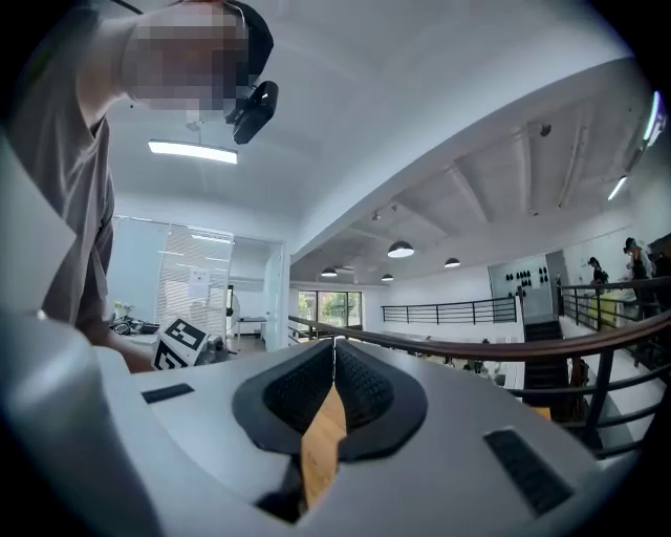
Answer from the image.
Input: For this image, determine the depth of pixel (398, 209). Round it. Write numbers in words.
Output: Three hundred eighty-three centimetres
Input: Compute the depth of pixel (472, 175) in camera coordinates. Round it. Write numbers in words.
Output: Two hundred fifty-six centimetres
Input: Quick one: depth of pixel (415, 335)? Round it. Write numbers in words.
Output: Six hundred forty-three centimetres
